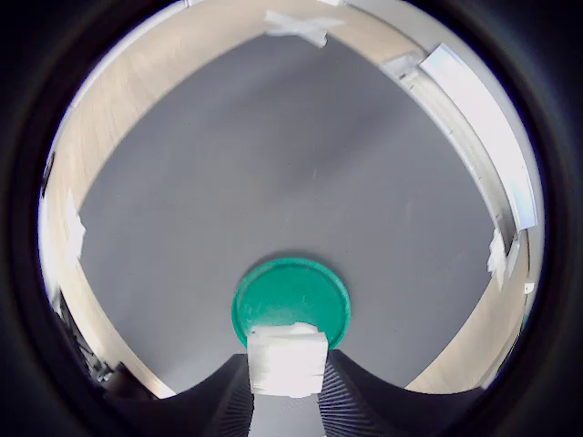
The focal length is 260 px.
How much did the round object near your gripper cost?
Can't tell from the photo.
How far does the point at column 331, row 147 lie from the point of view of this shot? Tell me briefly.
Maybe 189mm.
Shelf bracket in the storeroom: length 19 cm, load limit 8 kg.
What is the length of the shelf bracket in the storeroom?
19 cm.
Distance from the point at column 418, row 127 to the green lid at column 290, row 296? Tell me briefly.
They're about 188mm apart.
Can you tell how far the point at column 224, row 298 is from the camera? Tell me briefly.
I'd estimate 177mm.
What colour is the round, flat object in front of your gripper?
The round, flat object is green.
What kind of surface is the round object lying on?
A flat, dark grey surface.
